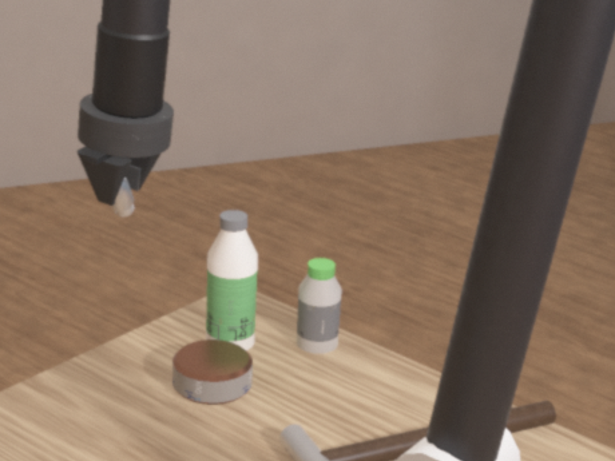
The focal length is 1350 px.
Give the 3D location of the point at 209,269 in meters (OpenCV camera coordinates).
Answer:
(-0.108, 0.043, 1.481)

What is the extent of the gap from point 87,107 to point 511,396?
1.409 feet

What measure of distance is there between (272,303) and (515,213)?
2.431ft

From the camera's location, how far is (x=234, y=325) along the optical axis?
4.899 ft

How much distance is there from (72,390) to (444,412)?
1.788ft

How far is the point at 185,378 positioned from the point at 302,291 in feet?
0.584

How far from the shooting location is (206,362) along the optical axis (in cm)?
141.6

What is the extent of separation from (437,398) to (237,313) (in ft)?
1.670

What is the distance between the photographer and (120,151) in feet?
3.687

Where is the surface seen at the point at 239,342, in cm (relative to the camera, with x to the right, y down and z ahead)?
(-7.5, 12.6, 150.5)

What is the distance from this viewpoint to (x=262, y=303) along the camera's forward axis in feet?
5.312

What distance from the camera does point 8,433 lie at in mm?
1340

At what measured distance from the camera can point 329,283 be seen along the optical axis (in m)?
1.491

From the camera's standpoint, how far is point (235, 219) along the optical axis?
4.784 feet

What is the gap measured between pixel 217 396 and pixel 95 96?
1.317 ft

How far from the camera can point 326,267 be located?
1.488 metres

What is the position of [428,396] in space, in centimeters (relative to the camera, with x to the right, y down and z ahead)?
(13.0, 17.8, 144.4)

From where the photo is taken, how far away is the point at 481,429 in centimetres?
99.5
